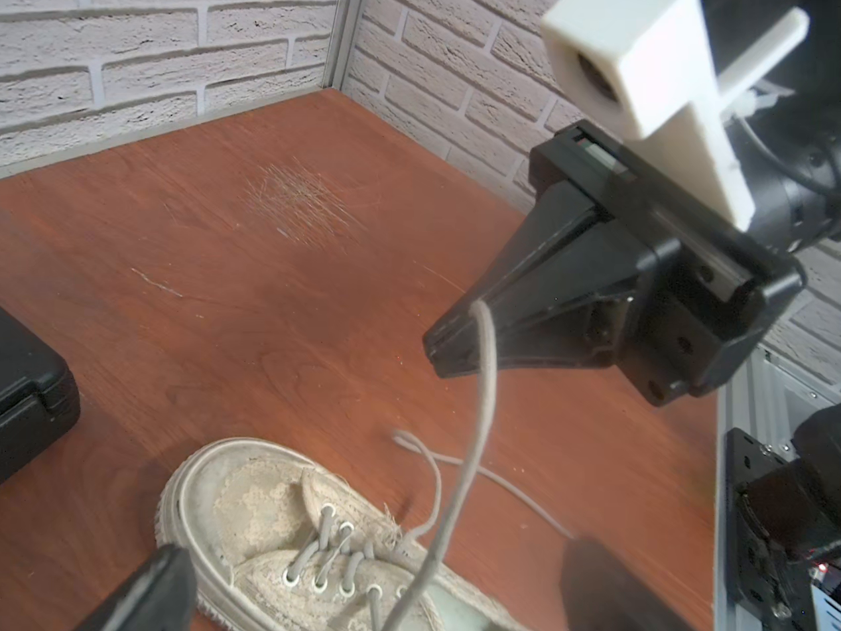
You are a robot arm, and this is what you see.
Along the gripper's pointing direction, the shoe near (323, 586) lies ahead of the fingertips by 3.4 in.
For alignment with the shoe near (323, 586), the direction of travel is left.
